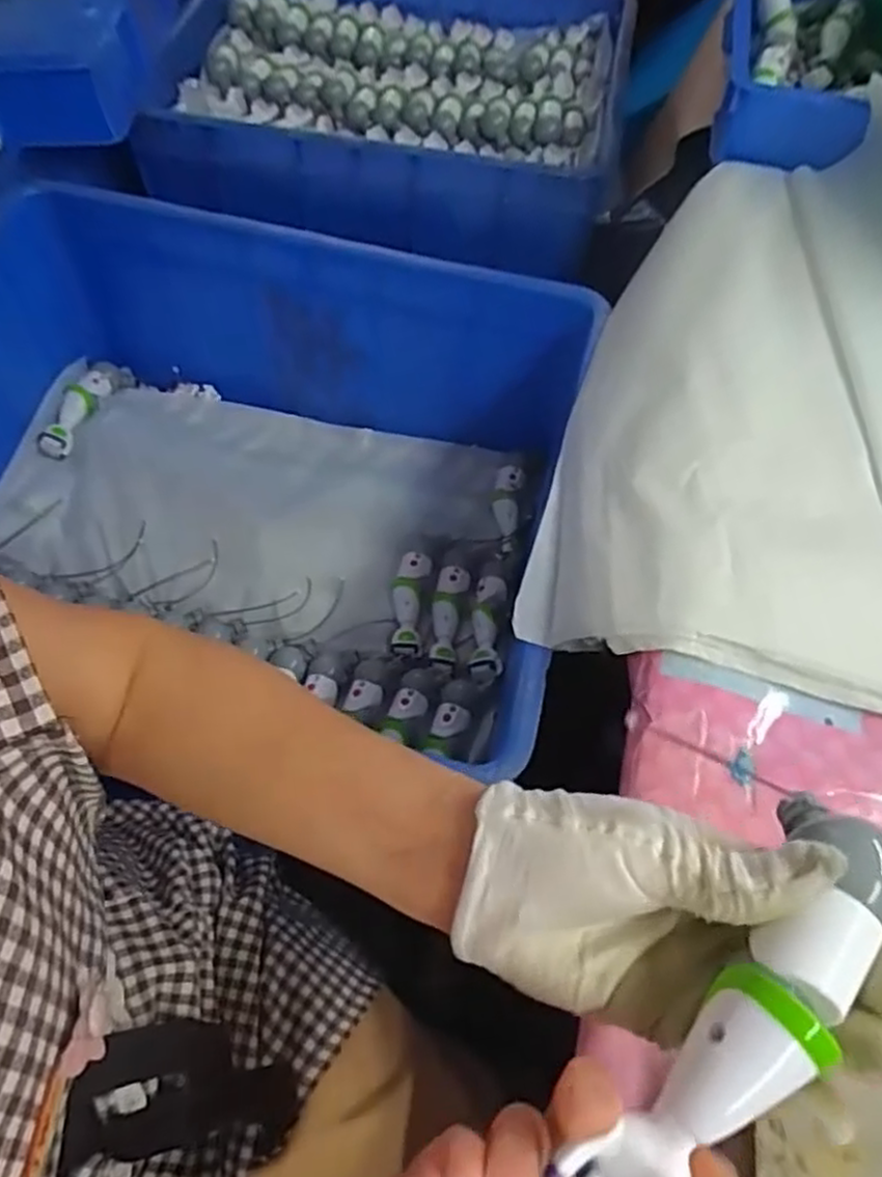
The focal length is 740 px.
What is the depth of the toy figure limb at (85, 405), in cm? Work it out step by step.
Endpoints: (122, 368), (41, 454)
True size: about 13.4 cm
Size in the image = sqrt((122 - 41)^2 + (454 - 368)^2) = 118 px
Distance = focal length * true size / size in the image = 740 * 13.4 / 118 = 84.0 cm
